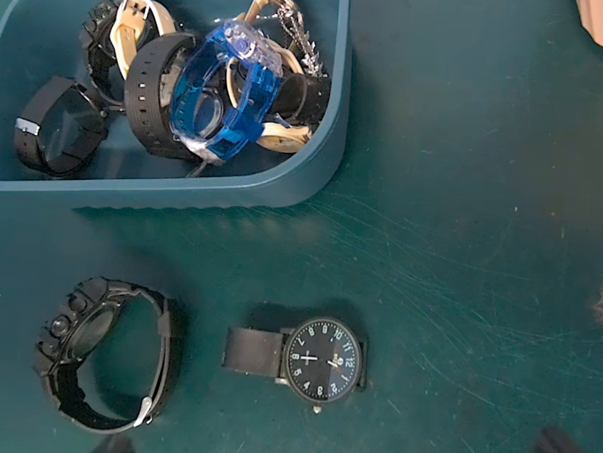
Q1. From where this photo was taken, how far away is point [80, 32]?
a) 37.1 cm
b) 20.1 cm
c) 125.9 cm
d) 68.3 cm
A1. a

Q2. What's the distance between point [377, 257] and point [224, 359]?
a) 9.9 cm
b) 6.2 cm
A2. a

Q3. From the camera's point of view, is point [72, 443] more than 20 cm away?
a) Yes
b) No
A3. a

Q4. Point [292, 379] — depth?
a) 54.1 cm
b) 25.2 cm
c) 116.0 cm
A4. b

Q5. Find the depth of point [302, 35].
a) 31.4 cm
b) 12.5 cm
c) 19.8 cm
A5. a

Q6. What is the distance between the camera and point [224, 359]?
a) 65.5 cm
b) 26.9 cm
c) 42.0 cm
d) 102.2 cm
A6. b

Q7. Give me the depth of point [377, 257].
a) 15.0 cm
b) 28.2 cm
A7. b

Q8. Could you estimate how far point [387, 127] is from the camera?
a) 30.6 cm
b) 64.5 cm
A8. a

